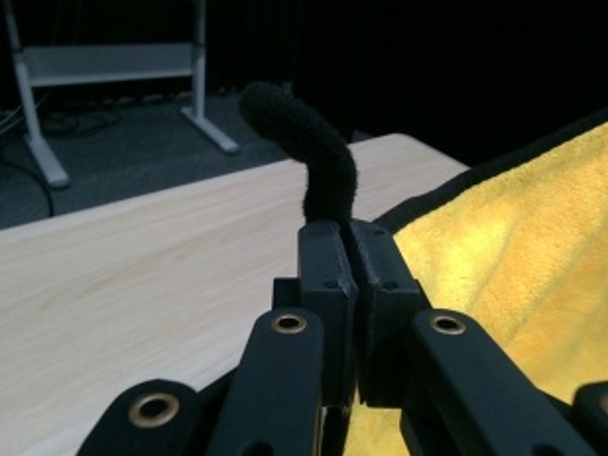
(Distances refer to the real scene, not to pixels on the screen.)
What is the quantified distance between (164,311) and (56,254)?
0.123 m

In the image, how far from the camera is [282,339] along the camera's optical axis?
66 mm

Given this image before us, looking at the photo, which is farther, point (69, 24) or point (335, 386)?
point (69, 24)

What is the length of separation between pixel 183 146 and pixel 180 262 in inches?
70.59

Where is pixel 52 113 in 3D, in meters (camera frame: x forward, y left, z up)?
(2.143, 1.275, 0.583)

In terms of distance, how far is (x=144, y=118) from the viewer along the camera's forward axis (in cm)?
226.3

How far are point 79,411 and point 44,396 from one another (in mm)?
27

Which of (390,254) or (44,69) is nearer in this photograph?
(390,254)

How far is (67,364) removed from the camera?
299mm

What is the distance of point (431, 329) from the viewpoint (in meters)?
0.071

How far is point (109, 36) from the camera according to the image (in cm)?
203.6

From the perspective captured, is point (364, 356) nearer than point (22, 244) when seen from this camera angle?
Yes

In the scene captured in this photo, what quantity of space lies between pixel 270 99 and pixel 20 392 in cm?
29.5

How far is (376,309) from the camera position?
3.04 inches

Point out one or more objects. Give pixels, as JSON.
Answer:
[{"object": "cloth", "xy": [538, 256]}]

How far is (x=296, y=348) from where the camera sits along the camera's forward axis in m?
0.064

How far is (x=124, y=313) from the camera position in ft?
1.127

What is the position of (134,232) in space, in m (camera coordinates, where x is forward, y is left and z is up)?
(0.425, 0.169, -0.005)
